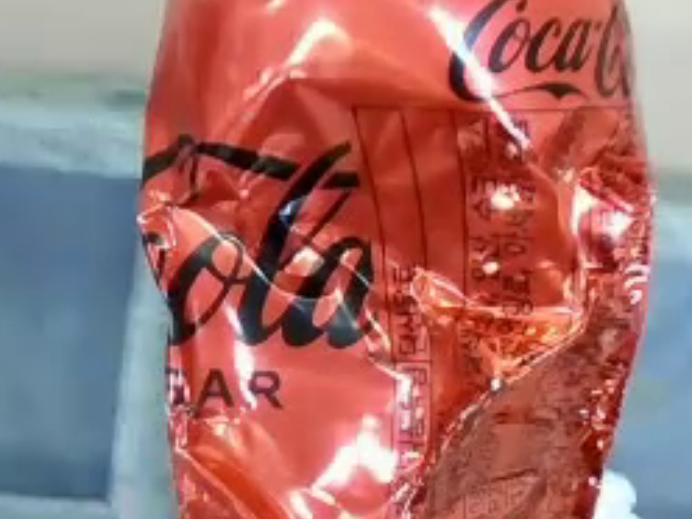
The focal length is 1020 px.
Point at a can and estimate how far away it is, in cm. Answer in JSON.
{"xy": [397, 408], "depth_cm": 10.1}
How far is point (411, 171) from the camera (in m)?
0.09
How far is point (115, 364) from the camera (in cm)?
43.7
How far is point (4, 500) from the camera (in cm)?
45.6
